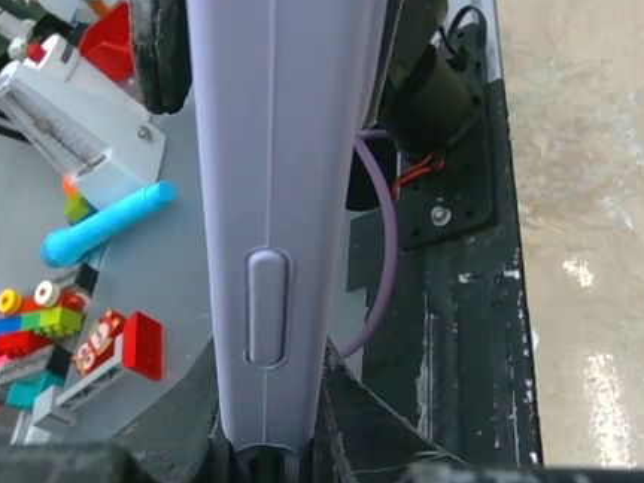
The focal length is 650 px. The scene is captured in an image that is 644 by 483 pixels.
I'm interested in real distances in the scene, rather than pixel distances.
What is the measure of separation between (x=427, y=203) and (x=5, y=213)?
252.4 centimetres

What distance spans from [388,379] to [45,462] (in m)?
0.382

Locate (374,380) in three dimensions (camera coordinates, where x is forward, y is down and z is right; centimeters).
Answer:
(41.1, 8.8, 3.3)

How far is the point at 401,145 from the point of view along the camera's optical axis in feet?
1.570

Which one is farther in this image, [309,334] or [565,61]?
[565,61]

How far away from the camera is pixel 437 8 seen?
0.406m

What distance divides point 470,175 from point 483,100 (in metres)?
0.067

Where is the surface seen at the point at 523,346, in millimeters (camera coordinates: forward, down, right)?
(365, 58, 111)

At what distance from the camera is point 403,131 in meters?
0.461

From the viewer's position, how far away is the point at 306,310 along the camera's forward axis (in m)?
0.073

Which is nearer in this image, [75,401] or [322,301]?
[322,301]

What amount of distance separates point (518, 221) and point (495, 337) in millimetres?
80

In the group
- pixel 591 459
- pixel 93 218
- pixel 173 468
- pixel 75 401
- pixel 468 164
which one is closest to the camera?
pixel 173 468

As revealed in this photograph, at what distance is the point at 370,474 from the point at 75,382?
636 millimetres

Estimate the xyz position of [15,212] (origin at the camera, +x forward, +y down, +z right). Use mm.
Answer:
(2618, -121, -1279)

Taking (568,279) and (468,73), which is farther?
(468,73)

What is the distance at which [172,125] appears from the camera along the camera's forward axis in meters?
0.827

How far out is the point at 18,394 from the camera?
0.695m

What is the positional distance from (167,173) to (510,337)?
1.668 ft

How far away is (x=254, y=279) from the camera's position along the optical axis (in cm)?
6.9

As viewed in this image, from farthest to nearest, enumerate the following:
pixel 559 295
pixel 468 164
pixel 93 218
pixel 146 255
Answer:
pixel 93 218
pixel 146 255
pixel 468 164
pixel 559 295

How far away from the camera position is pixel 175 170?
758 mm

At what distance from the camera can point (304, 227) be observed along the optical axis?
0.213ft
